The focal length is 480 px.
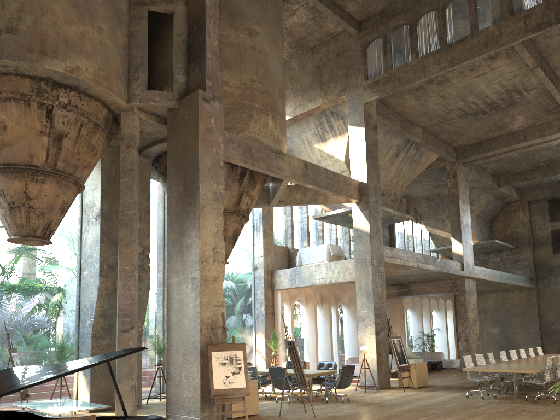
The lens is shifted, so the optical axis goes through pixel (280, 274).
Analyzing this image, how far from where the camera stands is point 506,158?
2186 cm

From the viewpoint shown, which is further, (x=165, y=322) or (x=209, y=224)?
(x=165, y=322)

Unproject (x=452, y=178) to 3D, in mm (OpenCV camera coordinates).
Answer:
(7362, -4115, 20505)

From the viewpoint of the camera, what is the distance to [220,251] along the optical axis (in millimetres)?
9363

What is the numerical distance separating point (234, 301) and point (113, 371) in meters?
46.8

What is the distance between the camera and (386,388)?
46.9 feet

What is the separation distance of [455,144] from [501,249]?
967cm

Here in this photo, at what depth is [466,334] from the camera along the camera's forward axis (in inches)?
772

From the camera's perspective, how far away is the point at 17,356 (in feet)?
32.8

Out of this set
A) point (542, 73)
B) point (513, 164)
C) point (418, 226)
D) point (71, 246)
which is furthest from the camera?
point (71, 246)

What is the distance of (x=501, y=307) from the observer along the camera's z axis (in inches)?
1083

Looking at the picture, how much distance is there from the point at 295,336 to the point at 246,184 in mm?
50328

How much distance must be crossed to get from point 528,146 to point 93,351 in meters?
17.7

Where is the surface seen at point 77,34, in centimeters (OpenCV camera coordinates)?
(-365, -435, 868)

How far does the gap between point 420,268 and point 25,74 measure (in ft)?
42.8

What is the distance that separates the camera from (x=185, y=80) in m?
9.97

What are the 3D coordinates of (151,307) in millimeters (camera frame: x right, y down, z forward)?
(-12148, 3077, 45331)

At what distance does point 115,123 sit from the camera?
10278 millimetres

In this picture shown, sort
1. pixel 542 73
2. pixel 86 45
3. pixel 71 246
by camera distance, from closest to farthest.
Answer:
pixel 86 45 < pixel 542 73 < pixel 71 246

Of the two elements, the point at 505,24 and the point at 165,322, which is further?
the point at 165,322

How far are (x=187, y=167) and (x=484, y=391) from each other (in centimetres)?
884

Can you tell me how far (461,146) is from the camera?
20.2 metres

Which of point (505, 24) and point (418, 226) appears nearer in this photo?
point (505, 24)
